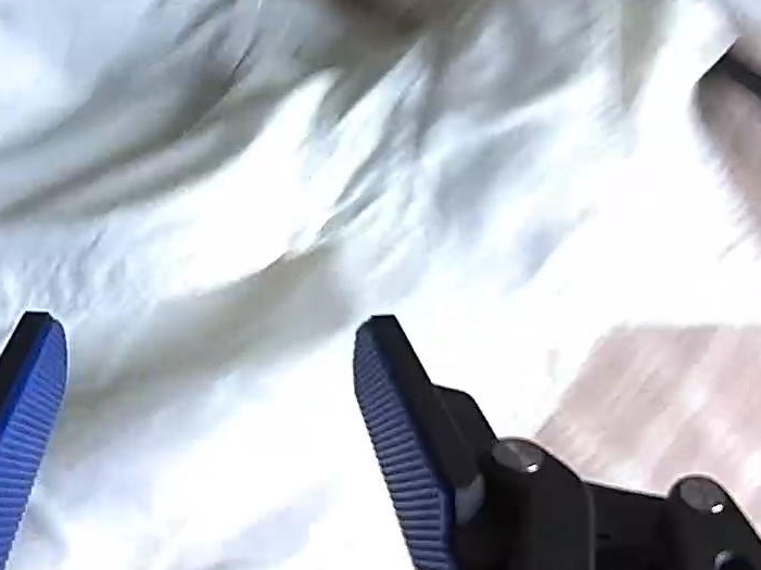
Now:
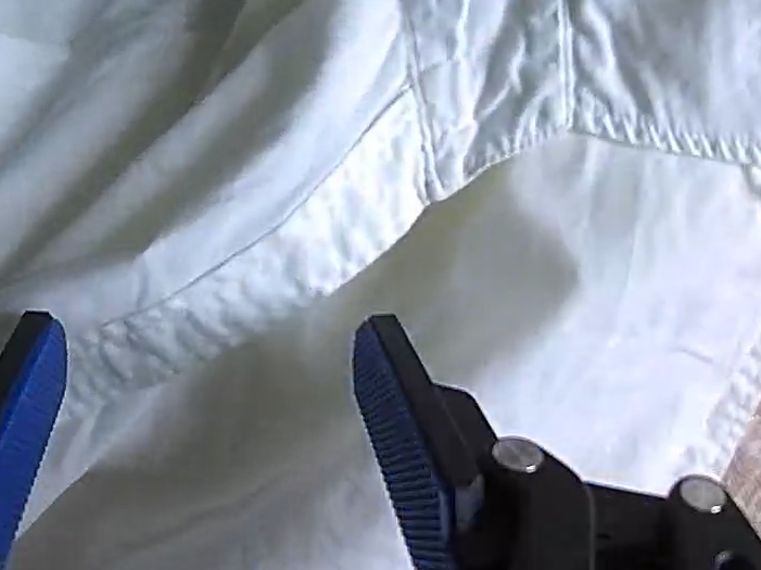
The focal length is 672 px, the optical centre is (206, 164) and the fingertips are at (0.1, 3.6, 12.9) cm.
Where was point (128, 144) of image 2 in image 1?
[111, 159]
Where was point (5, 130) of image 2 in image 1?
[33, 129]
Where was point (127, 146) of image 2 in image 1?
[110, 160]
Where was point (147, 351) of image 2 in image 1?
[81, 286]
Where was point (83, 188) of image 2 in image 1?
[74, 177]
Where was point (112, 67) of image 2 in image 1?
[118, 112]
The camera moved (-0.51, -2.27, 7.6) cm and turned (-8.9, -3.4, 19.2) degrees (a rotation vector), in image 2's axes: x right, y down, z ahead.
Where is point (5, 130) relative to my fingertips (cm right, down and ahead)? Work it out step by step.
Match in image 1: (33, 129)
Lens distortion: small
Without the rotation = (33, 129) rotated by (8.9, 3.4, -19.2) degrees = (53, 79)
Parallax in y = 79 - 130 = -51 px
Pixels from centre = 79 - 164 = -85 px
Depth = (focal length * move down - pixels from centre * move ahead) / parallax = (672 * (-2.27) - (-85) * 7.6) / (-51) = (-1525.44 - (-646)) / (-51) = -879.44 / (-51) = 17.2 cm
Right of the camera = (x - centre x) * depth / focal length = (5 - 206) * 17.2 / 672 = -5.1 cm
Down from the camera = (y - centre y) * depth / focal length = (130 - 164) * 17.2 / 672 = -0.9 cm
Offset = (right, down, depth) - fingertips = (-5.1, -0.9, 17.2) - (0.1, 3.6, 12.9) = (-5.2, -4.5, 4.3) cm
If I closed now, would that point be between the fingertips? no
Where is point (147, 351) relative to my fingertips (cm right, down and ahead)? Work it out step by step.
Match in image 1: (81, 286)
Lens distortion: small
Without the rotation = (81, 286) rotated by (8.9, 3.4, -19.2) degrees = (152, 208)
Parallax in y = 208 - 351 = -143 px
Pixels from centre = 208 - 164 = 44 px
Depth = (focal length * move down - pixels from centre * move ahead) / parallax = (672 * (-2.27) - 44 * 7.6) / (-143) = (-1525.44 - 334.4) / (-143) = -1859.84 / (-143) = 13.0 cm
Right of the camera = (x - centre x) * depth / focal length = (147 - 206) * 13.0 / 672 = -1.1 cm
Down from the camera = (y - centre y) * depth / focal length = (351 - 164) * 13.0 / 672 = 3.6 cm
Offset = (right, down, depth) - fingertips = (-1.1, 3.6, 13.0) - (0.1, 3.6, 12.9) = (-1.2, 0.0, 0.1) cm
If I closed now, would that point be between the fingertips? yes
